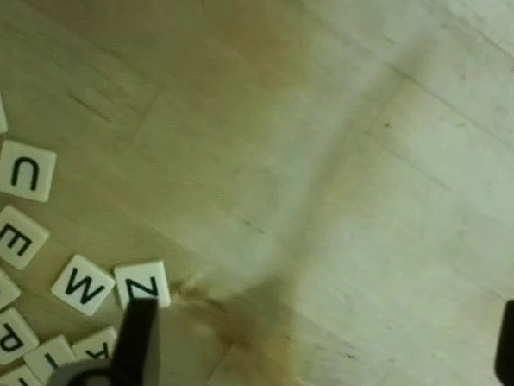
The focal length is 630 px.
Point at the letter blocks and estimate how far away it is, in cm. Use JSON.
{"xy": [26, 171], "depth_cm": 22.4}
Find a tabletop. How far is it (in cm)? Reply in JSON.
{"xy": [513, 133], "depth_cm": 22.2}
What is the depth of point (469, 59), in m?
0.213
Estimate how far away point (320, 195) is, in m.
0.231
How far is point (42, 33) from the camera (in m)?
0.212
